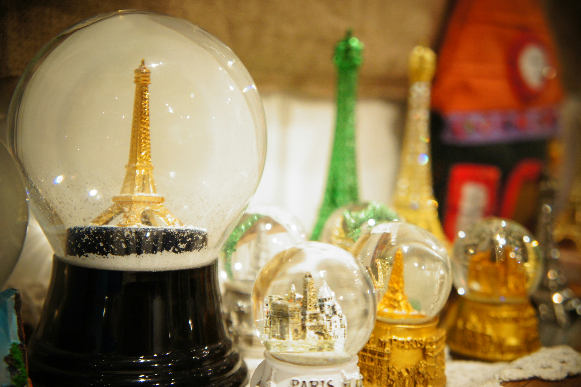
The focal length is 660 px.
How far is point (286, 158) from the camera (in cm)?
43.1
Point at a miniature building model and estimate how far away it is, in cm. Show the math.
Position in the image: (304, 320)
Edges: (264, 322), (345, 318)
Size in the image = sqrt((345 - 264)^2 + (322 - 318)^2) = 81 px
Real size ≈ 2.8 cm
Distance from the camera = focal length * real size / size in the image = 660 * 2.8 / 81 = 22.8 cm
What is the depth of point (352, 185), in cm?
38.8
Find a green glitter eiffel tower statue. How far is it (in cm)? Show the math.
Position in the image: (342, 133)
Edges: (316, 239), (351, 32)
Size in the image = sqrt((351 - 316)^2 + (239 - 32)^2) = 210 px
Real size ≈ 12.4 cm
Distance from the camera = focal length * real size / size in the image = 660 * 12.4 / 210 = 39.0 cm
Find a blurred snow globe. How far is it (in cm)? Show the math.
Position in the image: (142, 122)
Edges: (111, 14), (163, 268)
Size in the image = sqrt((163 - 111)^2 + (268 - 14)^2) = 259 px
Real size ≈ 9.8 cm
Distance from the camera = focal length * real size / size in the image = 660 * 9.8 / 259 = 25.0 cm
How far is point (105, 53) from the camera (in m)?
0.247
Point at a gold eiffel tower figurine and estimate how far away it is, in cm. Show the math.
Position in the image: (418, 150)
Edges: (418, 46), (418, 225)
Size in the image = 225 - 46 = 179 px
Real size ≈ 11.6 cm
Distance from the camera = focal length * real size / size in the image = 660 * 11.6 / 179 = 42.8 cm
